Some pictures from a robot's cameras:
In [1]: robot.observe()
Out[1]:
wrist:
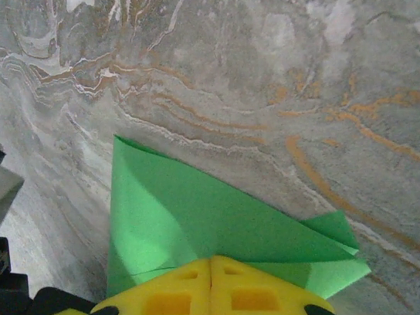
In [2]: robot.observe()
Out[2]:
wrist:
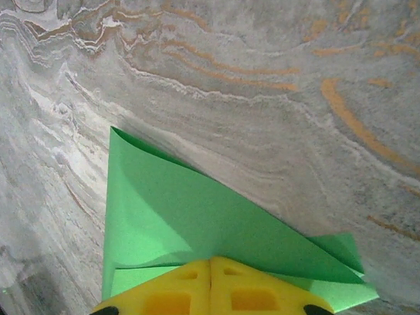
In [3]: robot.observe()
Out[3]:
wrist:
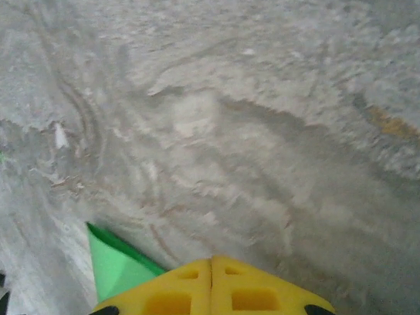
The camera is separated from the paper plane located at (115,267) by 6.3 inches.
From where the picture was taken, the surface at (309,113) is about 3.0 inches away.
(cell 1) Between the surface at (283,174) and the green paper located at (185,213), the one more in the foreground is the surface at (283,174).
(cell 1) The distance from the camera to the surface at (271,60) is 2.9 inches.
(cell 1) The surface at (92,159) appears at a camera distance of 5.2 inches.
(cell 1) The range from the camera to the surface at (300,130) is 2.8 inches.
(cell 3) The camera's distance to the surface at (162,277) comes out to 3.0 inches.
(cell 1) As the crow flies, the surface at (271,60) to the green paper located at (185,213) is 2.2 inches.
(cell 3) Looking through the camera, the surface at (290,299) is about 2.6 inches away.
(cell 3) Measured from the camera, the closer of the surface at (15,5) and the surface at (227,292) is the surface at (227,292).
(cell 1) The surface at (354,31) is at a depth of 2.4 inches.
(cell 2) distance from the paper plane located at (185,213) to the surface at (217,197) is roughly 0.6 inches
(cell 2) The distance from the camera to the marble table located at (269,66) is 2.7 inches.
